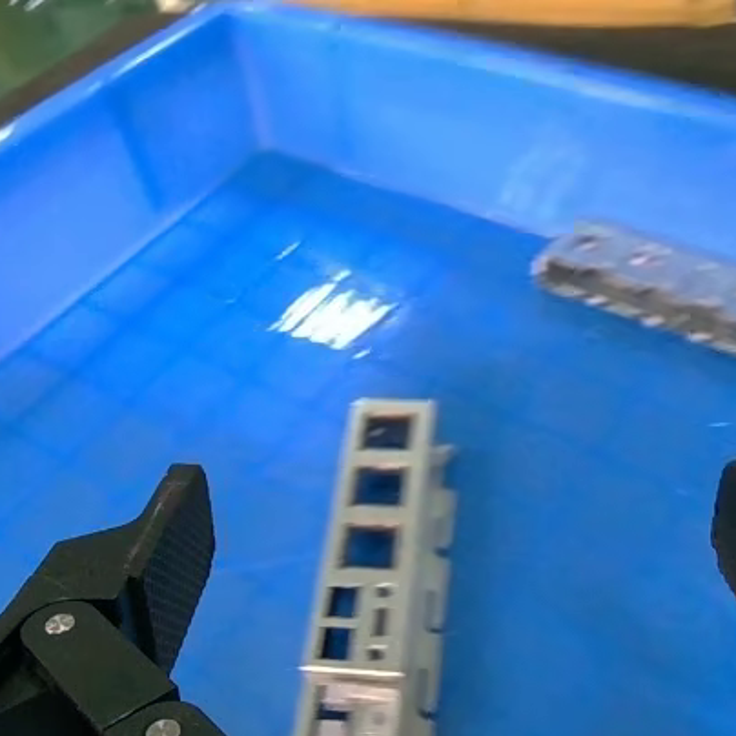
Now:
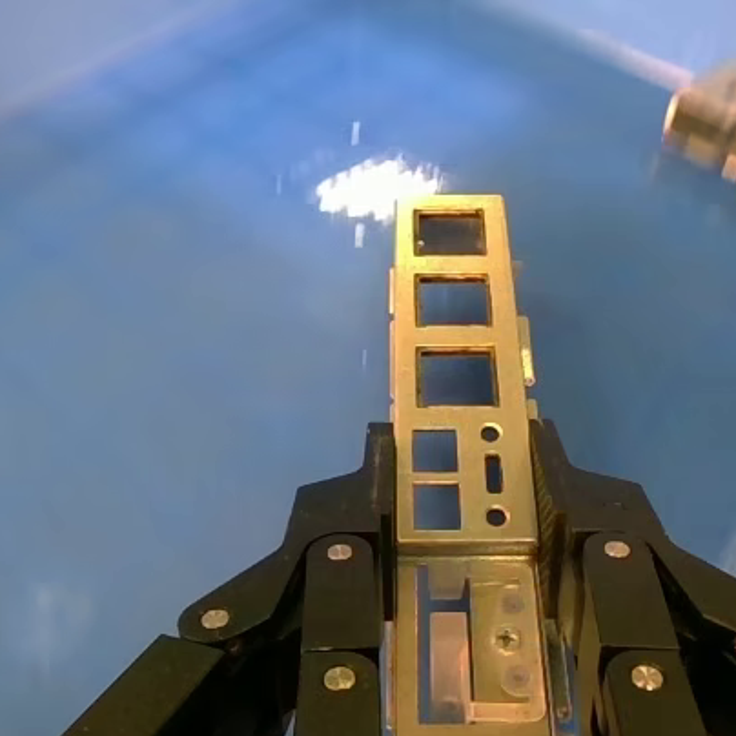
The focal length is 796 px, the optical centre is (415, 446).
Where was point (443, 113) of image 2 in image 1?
[364, 287]
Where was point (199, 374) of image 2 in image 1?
hidden
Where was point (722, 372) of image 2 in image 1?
[605, 468]
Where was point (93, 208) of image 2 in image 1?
[99, 412]
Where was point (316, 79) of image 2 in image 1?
[259, 274]
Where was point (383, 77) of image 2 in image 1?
[312, 264]
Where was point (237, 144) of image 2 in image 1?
[205, 340]
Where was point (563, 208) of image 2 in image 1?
[468, 353]
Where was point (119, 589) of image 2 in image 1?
hidden
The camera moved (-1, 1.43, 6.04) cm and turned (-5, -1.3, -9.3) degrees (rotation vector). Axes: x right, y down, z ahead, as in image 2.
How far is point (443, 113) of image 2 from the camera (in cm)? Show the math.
Match in image 1: (364, 287)
Lens distortion: small
Without the rotation = (364, 287) rotated by (5, 1.3, 9.3) degrees = (414, 209)
Shift in y = 209 − 113 = 96 px
Pixels from centre = 209 − 446 = -237 px
Depth = (focal length × move down − pixels from centre × move ahead) ÷ shift = (796 × 1.43 − (-237) × 6.04) ÷ 96 = (1138.28 − (-1431.48)) ÷ 96 = 2569.76 ÷ 96 = 26.8 cm
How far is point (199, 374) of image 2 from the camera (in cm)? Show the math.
Match in image 1: hidden, so can't triangulate
Estimated depth ≈ 20.5 cm
